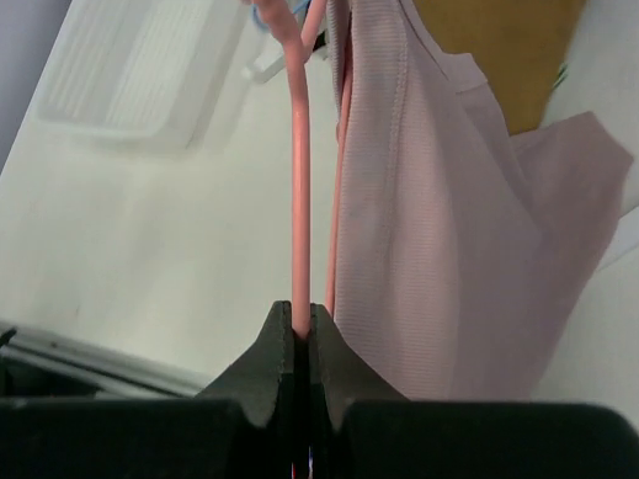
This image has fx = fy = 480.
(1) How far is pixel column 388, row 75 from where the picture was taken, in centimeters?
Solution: 17.7
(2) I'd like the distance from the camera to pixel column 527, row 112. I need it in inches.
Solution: 20.1
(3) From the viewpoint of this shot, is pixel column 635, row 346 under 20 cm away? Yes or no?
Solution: no
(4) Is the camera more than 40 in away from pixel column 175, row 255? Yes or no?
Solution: no
